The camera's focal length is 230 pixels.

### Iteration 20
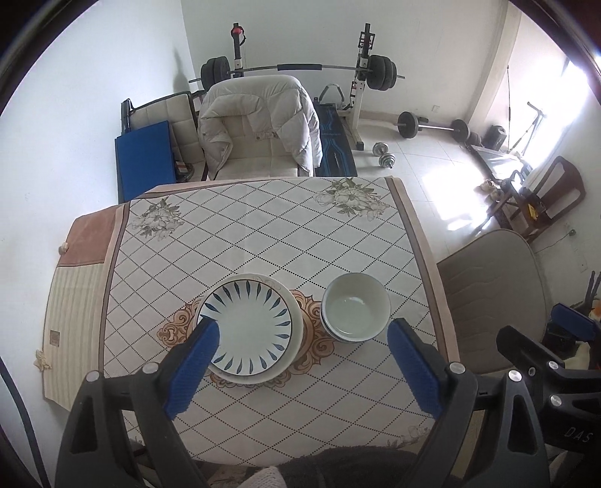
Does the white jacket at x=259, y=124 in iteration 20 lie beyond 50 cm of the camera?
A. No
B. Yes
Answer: B
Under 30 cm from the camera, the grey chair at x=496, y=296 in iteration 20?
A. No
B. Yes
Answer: A

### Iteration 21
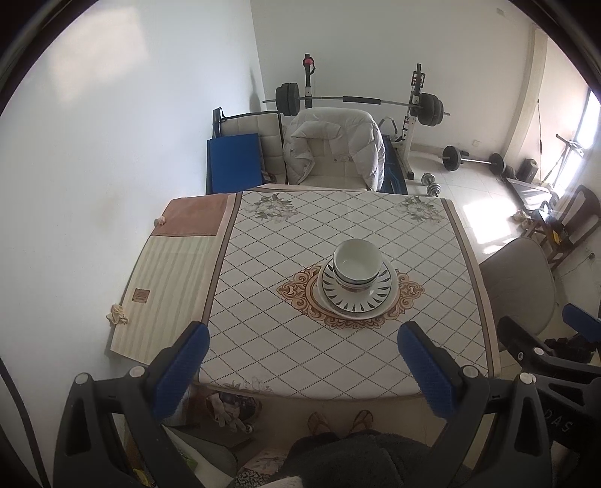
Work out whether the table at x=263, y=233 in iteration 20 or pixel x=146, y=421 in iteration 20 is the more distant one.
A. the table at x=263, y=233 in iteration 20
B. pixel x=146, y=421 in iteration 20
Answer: A
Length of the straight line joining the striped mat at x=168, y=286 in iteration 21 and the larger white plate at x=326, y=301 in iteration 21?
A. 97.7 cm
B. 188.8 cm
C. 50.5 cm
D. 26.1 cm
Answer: C
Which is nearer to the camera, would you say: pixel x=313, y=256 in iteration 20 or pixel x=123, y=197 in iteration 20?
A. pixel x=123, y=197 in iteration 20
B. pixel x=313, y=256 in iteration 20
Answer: B
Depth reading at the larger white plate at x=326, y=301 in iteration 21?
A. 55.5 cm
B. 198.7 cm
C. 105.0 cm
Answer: A
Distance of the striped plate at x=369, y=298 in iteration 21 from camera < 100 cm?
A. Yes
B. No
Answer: A
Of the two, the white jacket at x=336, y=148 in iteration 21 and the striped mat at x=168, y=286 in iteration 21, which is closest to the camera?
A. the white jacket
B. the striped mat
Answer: B
